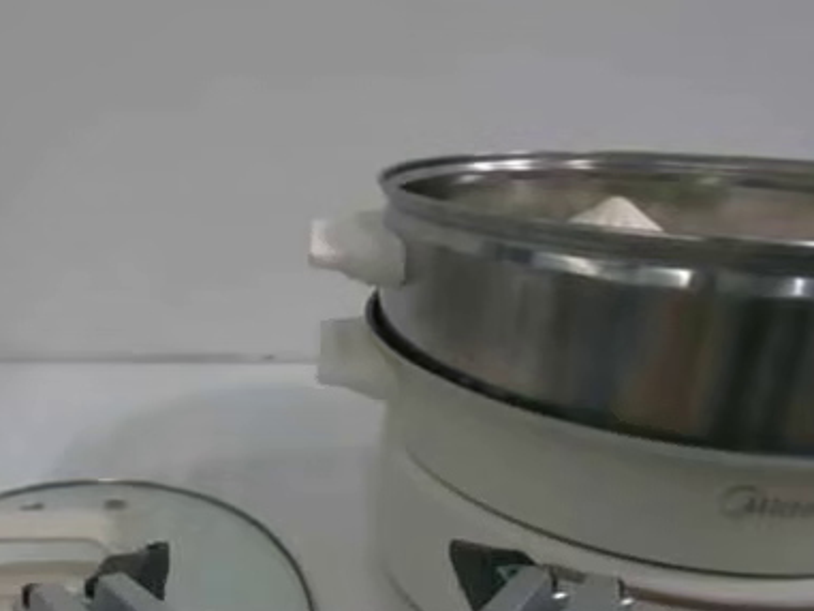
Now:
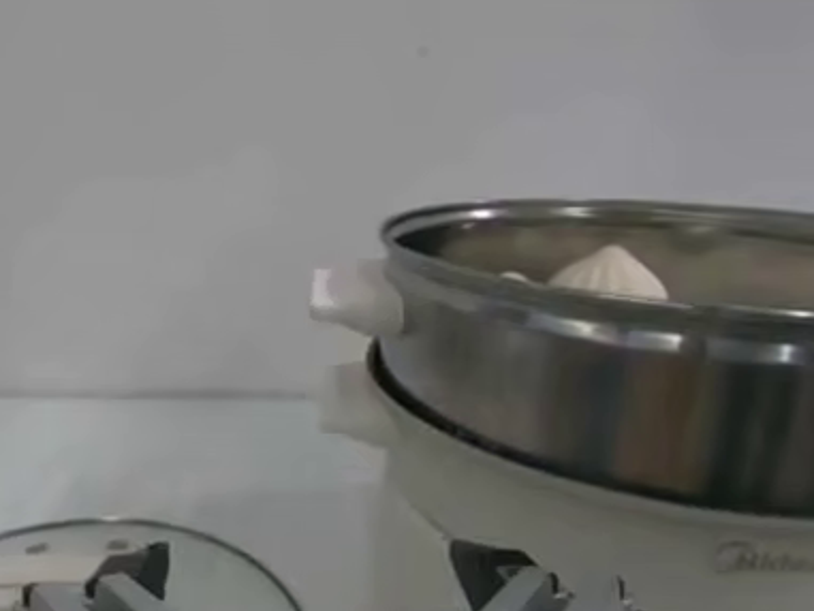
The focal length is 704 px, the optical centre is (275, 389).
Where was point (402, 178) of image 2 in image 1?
[401, 134]
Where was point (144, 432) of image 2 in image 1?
[139, 395]
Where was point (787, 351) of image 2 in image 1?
[800, 285]
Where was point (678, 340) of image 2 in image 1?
[687, 276]
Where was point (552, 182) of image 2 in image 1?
[554, 138]
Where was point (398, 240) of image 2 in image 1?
[397, 186]
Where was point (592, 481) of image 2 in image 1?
[598, 425]
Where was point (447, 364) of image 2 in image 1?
[448, 309]
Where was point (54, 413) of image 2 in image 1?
[48, 377]
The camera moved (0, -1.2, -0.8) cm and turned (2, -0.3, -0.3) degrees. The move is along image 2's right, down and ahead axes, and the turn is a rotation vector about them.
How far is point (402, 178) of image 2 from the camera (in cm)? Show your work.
Match in image 1: (401, 134)
Lens distortion: small
Corrected for the turn = (401, 134) rotated by (-2, 0.3, 0.3) degrees = (405, 162)
Disparity in y = 162 - 178 = -16 px
Pixels from centre = 162 - 389 = -227 px
Depth = (focal length * move down - pixels from centre * move ahead) / disparity = (704 * (-1.2) - (-227) * (-0.8)) / (-16) = (-844.8 - 181.6) / (-16) = -1026.4 / (-16) = 64.2 cm
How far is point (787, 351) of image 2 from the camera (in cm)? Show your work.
Match in image 1: (800, 285)
Lens distortion: small
Corrected for the turn = (800, 285) rotated by (-2, 0.3, 0.3) degrees = (804, 312)
Disparity in y = 312 - 351 = -39 px
Pixels from centre = 312 - 389 = -77 px
Depth = (focal length * move down - pixels from centre * move ahead) / disparity = (704 * (-1.2) - (-77) * (-0.8)) / (-39) = (-844.8 - 61.6) / (-39) = -906.4 / (-39) = 23.2 cm
